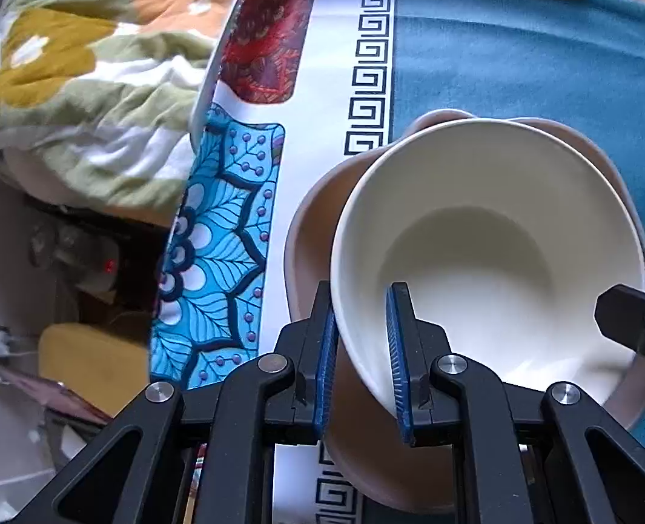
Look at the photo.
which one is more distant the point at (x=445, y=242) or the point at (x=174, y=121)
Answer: I think the point at (x=174, y=121).
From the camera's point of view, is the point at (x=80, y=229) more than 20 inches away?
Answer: yes
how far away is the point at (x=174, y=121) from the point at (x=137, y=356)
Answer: Close to 15.5 inches.
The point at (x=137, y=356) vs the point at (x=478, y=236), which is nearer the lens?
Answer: The point at (x=478, y=236) is nearer.
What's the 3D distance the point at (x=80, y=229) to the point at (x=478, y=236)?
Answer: ~42.2 inches
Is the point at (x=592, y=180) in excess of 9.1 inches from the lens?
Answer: no
